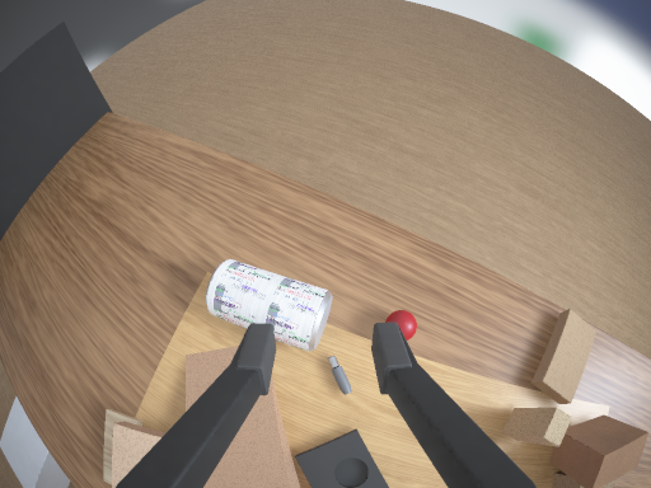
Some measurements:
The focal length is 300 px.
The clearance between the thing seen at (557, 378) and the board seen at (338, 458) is 207 millimetres.
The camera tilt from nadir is 28 degrees.
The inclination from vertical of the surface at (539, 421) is 0 degrees.
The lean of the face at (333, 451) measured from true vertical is 90 degrees.
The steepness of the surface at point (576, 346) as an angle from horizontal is 0 degrees.
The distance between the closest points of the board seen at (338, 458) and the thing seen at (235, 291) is 97 millimetres.
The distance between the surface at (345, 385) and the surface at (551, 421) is 215 millimetres.
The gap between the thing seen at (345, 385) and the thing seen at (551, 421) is 189 millimetres.
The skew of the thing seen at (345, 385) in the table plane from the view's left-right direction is 66 degrees.
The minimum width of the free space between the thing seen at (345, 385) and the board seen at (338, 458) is 40 millimetres.
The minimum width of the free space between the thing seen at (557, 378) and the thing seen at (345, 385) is 225 millimetres.
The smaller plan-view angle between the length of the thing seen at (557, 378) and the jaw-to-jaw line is 49 degrees.
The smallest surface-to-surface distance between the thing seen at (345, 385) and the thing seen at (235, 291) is 18 millimetres.
